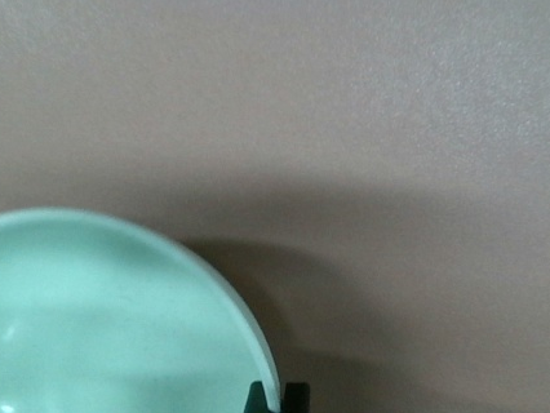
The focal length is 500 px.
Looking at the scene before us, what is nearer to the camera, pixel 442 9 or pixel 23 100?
pixel 442 9

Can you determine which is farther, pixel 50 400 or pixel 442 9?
pixel 50 400

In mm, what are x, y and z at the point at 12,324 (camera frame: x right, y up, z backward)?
(-90, -41, -177)

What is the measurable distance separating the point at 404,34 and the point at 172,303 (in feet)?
0.401

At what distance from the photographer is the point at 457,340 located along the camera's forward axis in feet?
0.568

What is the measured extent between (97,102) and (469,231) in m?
0.143

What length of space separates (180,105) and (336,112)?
5.7cm

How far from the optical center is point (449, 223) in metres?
0.169

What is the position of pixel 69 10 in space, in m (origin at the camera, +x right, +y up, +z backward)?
(-0.074, 0.071, -0.190)

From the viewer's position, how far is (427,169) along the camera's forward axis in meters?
0.169

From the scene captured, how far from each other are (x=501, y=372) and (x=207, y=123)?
13.9 centimetres

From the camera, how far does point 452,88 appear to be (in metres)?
0.165

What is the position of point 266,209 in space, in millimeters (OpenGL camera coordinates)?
(-3, -1, -182)

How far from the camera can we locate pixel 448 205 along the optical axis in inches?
6.65

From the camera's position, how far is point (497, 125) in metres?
0.163

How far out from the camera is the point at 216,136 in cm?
18.3

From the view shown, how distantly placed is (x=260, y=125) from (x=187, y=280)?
0.060m

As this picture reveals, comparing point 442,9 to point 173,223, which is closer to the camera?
point 442,9

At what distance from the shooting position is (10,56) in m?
0.196

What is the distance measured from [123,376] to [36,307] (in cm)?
4.1

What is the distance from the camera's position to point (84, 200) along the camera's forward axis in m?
0.197
